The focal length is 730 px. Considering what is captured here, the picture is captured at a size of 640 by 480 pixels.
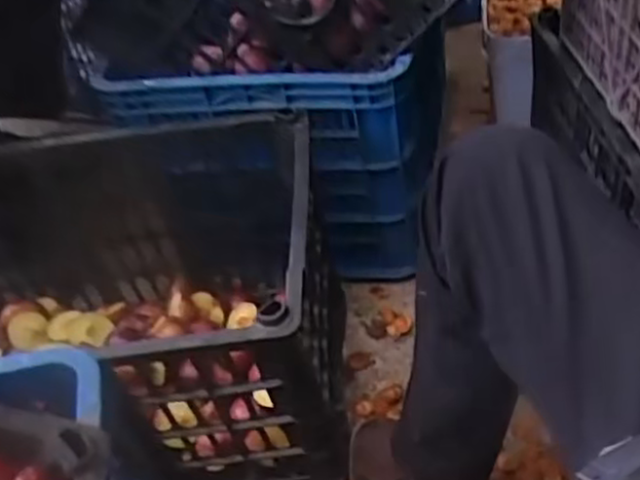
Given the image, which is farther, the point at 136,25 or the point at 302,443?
the point at 136,25

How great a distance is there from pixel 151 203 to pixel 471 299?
0.525 m

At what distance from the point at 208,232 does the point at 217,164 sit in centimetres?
10.1

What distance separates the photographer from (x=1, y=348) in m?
0.926

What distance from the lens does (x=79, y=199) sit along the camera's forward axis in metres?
0.911

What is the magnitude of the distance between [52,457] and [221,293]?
21.65 inches

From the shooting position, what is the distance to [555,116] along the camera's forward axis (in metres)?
0.995

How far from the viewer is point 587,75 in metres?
0.849

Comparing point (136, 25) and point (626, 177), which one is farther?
point (136, 25)

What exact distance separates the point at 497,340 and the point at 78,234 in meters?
0.604

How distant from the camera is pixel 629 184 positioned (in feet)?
2.431

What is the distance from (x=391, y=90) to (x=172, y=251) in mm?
344

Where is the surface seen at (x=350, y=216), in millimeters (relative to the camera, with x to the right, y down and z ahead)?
(44, -26, 970)

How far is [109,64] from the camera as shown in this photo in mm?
958

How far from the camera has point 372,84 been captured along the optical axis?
0.832m

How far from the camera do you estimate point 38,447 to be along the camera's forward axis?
1.490 ft

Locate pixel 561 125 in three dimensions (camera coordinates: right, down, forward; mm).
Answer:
(338, -157, 1005)

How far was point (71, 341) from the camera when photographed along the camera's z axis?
0.904 m

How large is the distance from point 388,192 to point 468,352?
43.2cm

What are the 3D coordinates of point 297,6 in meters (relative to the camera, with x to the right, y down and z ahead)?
(-0.018, -0.249, 0.857)
